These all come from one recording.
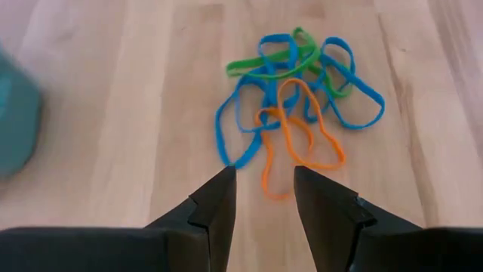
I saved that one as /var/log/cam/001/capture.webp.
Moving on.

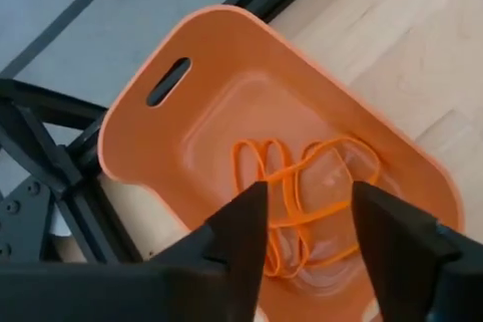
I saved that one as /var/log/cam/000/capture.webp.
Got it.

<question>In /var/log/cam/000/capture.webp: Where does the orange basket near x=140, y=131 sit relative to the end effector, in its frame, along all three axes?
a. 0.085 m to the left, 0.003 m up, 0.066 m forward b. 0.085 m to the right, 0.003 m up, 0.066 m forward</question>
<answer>a</answer>
